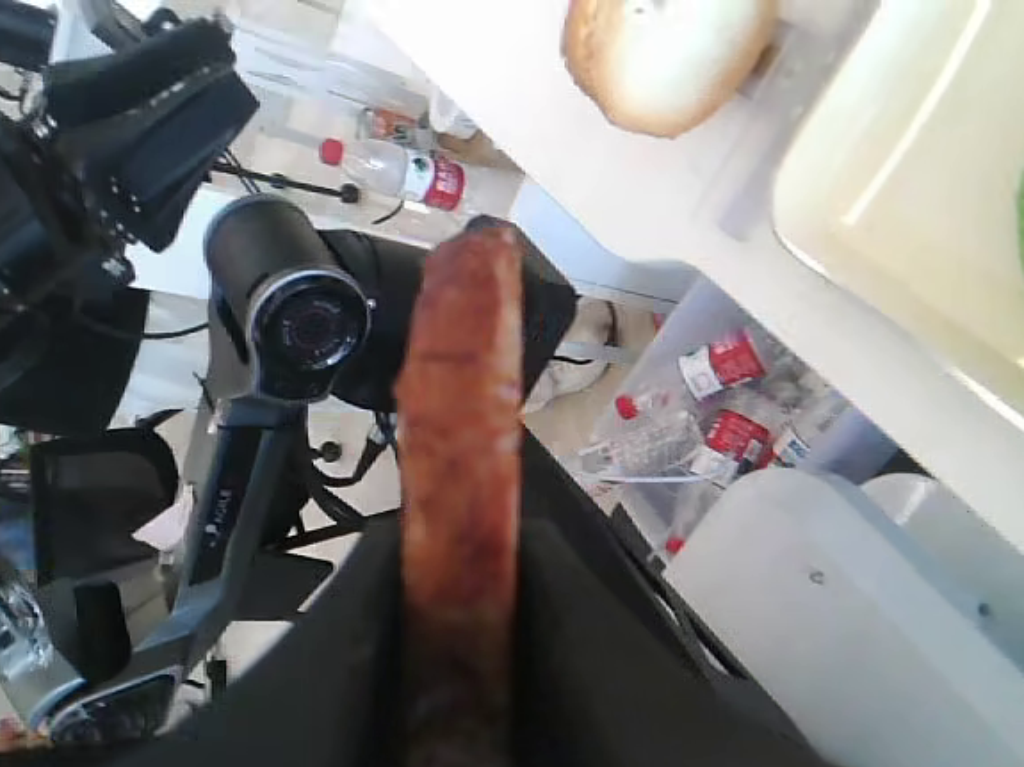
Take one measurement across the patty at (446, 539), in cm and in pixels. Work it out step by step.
Actual span: about 1.3 cm
Endpoints: (401, 539), (519, 539)
Apparent span = 519 - 401 = 118 px
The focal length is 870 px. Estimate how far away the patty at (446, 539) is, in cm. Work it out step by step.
Distance from the camera = focal length * actual span / apparent span = 870 * 1.3 / 118 = 9.6 cm
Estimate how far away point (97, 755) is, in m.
0.358
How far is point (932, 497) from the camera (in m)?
0.743
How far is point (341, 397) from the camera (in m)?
0.491
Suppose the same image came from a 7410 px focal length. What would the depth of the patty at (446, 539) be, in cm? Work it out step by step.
Distance from the camera = focal length * actual span / apparent span = 7410 * 1.3 / 118 = 81.6 cm
